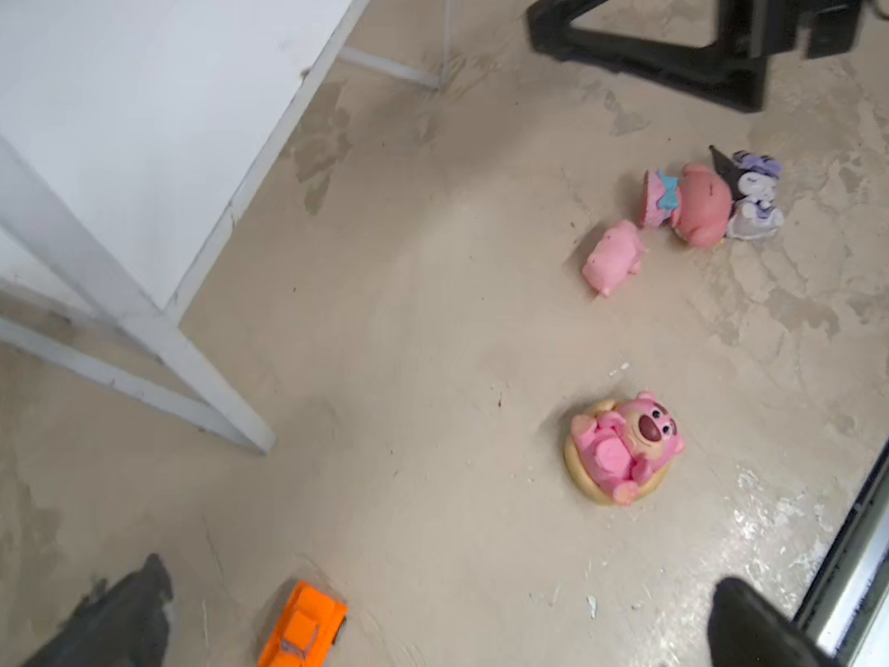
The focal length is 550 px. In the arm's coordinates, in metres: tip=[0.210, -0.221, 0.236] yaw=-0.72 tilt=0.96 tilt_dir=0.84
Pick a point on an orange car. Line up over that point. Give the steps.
Orange car: at (302, 639)
Going straight down, the gripper lands at: (429, 610)
Gap right in the image ~ -0.060 m
Gap up in the image ~ -0.011 m
Image right, in the arm's axes = (cos(yaw), sin(yaw)) = (cos(-0.72), sin(-0.72)) = (0.752, -0.659)
Image up, in the arm's axes = (-sin(yaw), cos(yaw)) = (0.659, 0.752)
Move = gap right * image right + gap up * image up = -0.060 * (0.752, -0.659) + (-0.011) * (0.659, 0.752) = (-0.052, 0.031) m
New position = tip + move = (0.210, -0.221) + (-0.052, 0.031) = (0.158, -0.190) m
Length of the move = sqrt((-0.052)**2 + 0.031**2) = 0.061 m
Lined up to begin with (within 0.02 m)? 0.061 >= 0.02, so no
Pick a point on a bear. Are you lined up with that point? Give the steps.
Bear: at (624, 446)
Going straight down, the gripper lands at: (429, 610)
Gap right in the image ~ 0.106 m
Gap up in the image ~ 0.072 m
Image right, in the arm's axes = (cos(yaw), sin(yaw)) = (cos(-0.72), sin(-0.72)) = (0.752, -0.659)
Image up, in the arm's axes = (-sin(yaw), cos(yaw)) = (0.659, 0.752)
Move = gap right * image right + gap up * image up = 0.106 * (0.752, -0.659) + 0.072 * (0.659, 0.752) = (0.127, -0.016) m
New position = tip + move = (0.210, -0.221) + (0.127, -0.016) = (0.337, -0.237) m
Length of the move = sqrt(0.127**2 + (-0.016)**2) = 0.128 m
Lined up (within 0.02 m)? 0.128 >= 0.02, so no
